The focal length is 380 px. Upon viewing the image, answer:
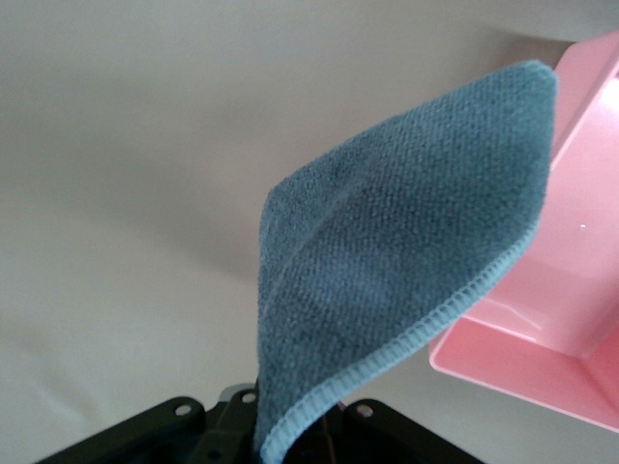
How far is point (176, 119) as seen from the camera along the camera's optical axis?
0.390 m

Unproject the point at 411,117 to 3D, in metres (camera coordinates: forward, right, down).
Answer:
(0.127, 0.034, -0.040)

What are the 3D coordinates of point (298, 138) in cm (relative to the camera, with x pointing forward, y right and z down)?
(38.6, -1.4, -9.8)

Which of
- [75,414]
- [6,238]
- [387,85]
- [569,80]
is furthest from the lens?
[75,414]

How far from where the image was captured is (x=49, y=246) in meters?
0.470

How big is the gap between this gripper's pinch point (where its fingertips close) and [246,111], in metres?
0.290

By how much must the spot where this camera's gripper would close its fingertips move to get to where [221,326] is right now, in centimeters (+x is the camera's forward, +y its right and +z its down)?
(32.8, -10.8, 6.2)

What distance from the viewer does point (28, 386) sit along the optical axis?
1.892 feet

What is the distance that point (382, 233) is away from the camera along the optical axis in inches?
4.46

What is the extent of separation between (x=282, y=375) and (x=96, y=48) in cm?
40.6

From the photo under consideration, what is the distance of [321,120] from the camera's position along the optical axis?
14.83 inches

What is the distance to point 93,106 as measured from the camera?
394 mm

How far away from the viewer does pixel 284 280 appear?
0.390 feet

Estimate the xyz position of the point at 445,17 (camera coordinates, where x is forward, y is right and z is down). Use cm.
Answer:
(33.1, 11.9, -19.3)

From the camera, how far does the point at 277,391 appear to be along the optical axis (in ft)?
0.336

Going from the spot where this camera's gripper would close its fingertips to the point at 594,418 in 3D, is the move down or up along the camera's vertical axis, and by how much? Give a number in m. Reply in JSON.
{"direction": "down", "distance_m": 0.128}

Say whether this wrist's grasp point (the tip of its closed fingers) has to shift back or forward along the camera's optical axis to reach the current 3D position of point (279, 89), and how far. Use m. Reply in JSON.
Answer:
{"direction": "forward", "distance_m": 0.205}

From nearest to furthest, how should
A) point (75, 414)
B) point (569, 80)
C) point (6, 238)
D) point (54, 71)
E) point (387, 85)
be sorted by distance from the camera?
point (569, 80) → point (387, 85) → point (54, 71) → point (6, 238) → point (75, 414)

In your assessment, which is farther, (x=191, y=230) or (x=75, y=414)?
(x=75, y=414)

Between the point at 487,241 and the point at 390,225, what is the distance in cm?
2.8

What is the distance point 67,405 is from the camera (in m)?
0.585

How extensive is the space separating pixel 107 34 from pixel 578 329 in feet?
1.996

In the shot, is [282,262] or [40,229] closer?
[282,262]

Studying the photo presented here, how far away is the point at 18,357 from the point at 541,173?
704 millimetres

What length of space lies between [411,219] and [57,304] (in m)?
0.554

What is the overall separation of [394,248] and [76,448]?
0.324 feet

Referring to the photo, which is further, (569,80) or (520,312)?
(520,312)
